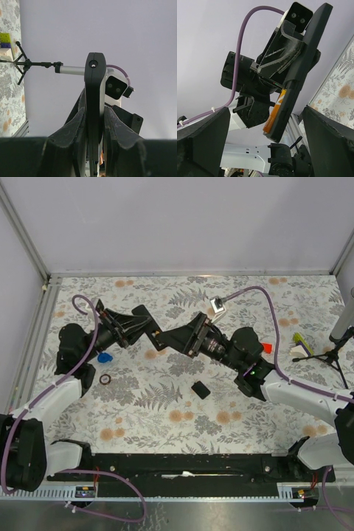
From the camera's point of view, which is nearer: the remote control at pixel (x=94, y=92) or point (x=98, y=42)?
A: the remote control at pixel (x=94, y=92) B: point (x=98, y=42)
A
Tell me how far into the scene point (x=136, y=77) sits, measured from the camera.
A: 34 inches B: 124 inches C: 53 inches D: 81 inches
A
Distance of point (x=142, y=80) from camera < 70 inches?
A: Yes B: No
A
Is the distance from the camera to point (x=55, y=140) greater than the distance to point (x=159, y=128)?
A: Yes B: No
B
